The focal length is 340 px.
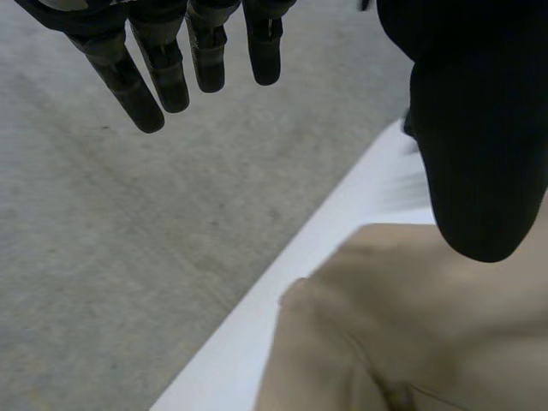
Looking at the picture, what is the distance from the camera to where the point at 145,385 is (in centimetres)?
60.1

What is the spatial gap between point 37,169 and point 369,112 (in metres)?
0.769

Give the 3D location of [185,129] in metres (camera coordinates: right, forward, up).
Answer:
(-0.183, 0.688, 0.161)

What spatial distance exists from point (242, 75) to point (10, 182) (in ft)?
1.614

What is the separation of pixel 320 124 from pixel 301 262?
0.375m

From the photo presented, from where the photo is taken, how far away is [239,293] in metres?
0.695

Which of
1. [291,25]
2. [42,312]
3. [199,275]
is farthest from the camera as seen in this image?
[291,25]

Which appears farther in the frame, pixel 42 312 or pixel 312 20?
pixel 312 20

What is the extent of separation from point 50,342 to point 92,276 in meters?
0.120

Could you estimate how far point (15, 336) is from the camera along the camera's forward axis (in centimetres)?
53.1

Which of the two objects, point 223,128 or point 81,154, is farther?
point 223,128

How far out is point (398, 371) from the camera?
26.3 centimetres

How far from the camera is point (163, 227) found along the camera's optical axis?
0.648 m

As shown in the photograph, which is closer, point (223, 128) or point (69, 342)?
point (69, 342)

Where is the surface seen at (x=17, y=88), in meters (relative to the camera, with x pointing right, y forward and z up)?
(-0.441, 0.571, 0.205)

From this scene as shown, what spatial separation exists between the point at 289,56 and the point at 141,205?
501 millimetres

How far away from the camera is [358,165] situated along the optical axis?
84.3 cm

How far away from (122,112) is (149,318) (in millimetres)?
391

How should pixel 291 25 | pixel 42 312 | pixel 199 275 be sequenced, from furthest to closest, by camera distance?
pixel 291 25
pixel 199 275
pixel 42 312

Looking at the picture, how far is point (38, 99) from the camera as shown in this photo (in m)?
0.582

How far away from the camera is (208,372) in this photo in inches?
21.72

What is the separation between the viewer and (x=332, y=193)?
816 millimetres

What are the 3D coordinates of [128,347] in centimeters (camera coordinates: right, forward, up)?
(-26.1, 59.7, -24.9)
